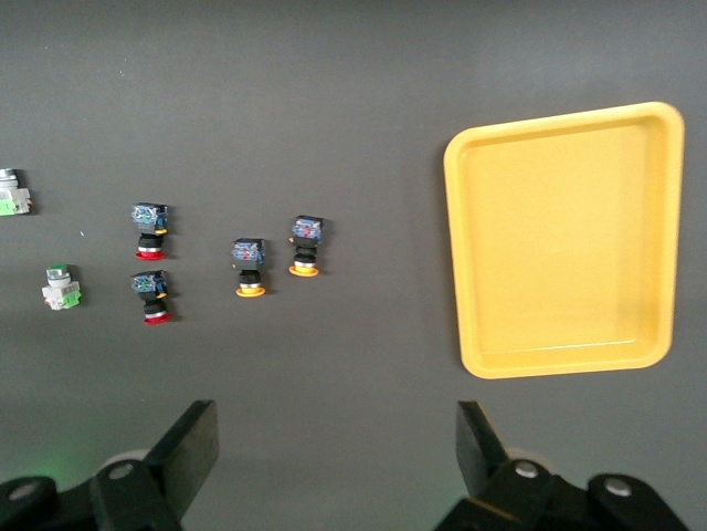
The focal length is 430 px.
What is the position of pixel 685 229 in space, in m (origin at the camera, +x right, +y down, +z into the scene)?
(0.408, -0.047, 0.526)

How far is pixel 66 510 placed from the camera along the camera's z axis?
0.10 meters

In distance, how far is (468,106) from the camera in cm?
51.8

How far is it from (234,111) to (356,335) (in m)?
0.35

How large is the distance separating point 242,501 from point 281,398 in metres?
0.23

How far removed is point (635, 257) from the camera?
0.54 meters

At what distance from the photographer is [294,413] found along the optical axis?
67.9cm

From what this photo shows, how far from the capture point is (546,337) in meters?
0.59

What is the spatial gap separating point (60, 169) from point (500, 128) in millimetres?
606

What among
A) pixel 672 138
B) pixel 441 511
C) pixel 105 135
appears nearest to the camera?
pixel 672 138

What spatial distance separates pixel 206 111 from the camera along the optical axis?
1.836 ft

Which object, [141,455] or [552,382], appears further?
[141,455]

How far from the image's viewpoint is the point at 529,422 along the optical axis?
63.1 cm

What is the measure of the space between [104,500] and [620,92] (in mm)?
596

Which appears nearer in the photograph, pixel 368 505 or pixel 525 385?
pixel 525 385

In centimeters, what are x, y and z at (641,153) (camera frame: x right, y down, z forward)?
(34.0, -13.6, 50.6)

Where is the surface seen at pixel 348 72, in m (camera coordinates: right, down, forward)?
(-0.010, -0.239, 0.524)

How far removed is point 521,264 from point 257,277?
0.36m

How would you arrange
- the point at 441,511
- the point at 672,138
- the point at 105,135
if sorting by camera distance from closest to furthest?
the point at 672,138 → the point at 105,135 → the point at 441,511

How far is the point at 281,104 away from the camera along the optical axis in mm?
546

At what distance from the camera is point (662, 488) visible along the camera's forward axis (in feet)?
2.08

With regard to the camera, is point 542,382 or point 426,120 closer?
point 426,120

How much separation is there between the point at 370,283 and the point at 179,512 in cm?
48.1
